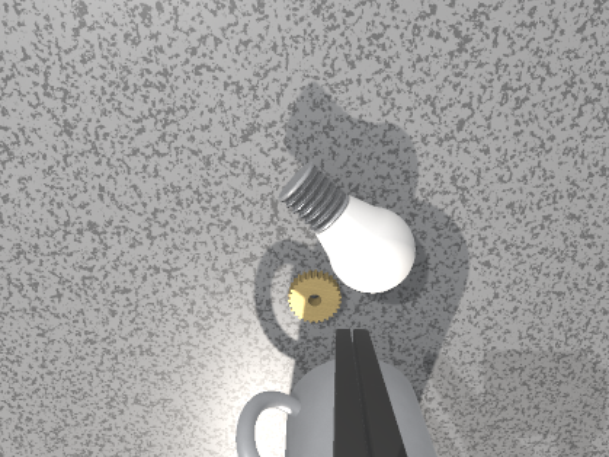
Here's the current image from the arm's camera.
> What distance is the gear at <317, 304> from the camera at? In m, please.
About 0.237 metres.
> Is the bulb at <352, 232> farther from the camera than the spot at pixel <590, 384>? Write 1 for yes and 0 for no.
0
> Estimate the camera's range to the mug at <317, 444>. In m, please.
I'd say 0.208 metres.
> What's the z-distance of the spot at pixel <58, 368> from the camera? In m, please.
Maybe 0.263 metres.
